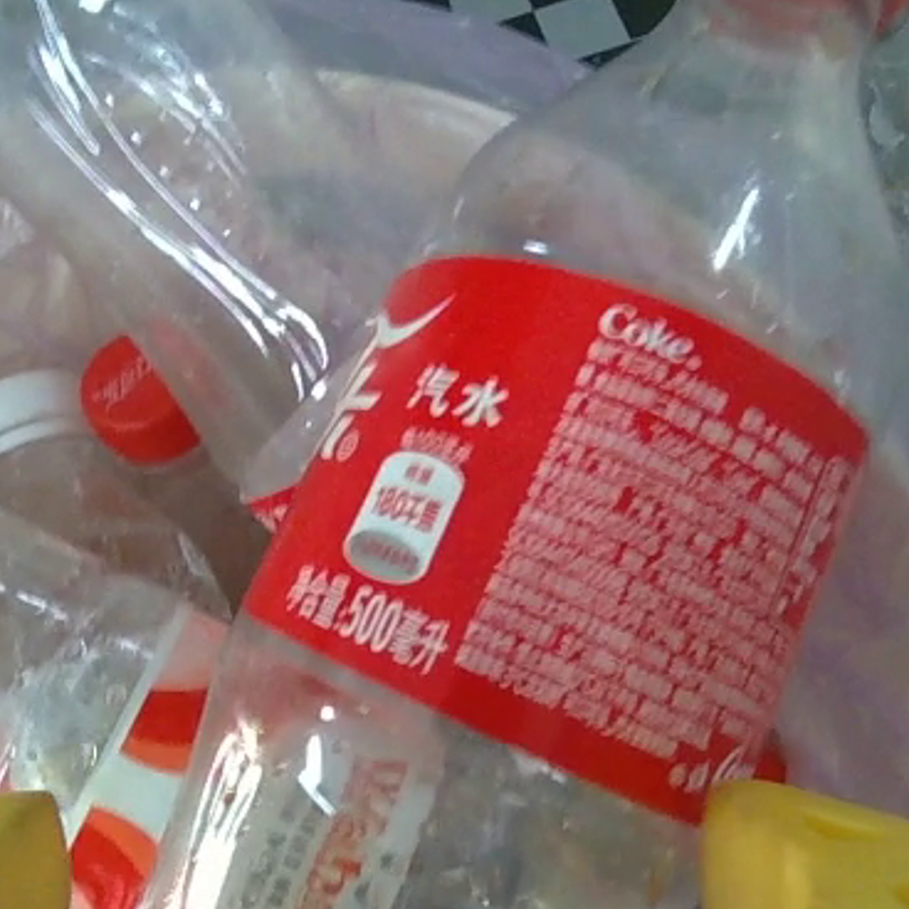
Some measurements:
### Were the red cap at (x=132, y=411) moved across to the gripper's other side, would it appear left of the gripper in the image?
no

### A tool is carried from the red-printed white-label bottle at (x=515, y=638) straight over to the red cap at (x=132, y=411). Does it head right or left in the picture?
left

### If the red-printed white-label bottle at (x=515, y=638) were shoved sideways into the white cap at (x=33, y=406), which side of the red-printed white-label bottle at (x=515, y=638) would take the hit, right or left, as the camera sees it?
left

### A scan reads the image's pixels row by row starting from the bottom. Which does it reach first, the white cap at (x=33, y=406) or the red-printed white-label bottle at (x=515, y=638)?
the red-printed white-label bottle

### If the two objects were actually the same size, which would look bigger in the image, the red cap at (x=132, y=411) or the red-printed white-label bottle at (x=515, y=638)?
the red-printed white-label bottle

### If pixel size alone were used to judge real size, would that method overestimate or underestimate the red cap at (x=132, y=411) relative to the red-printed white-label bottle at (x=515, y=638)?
underestimate

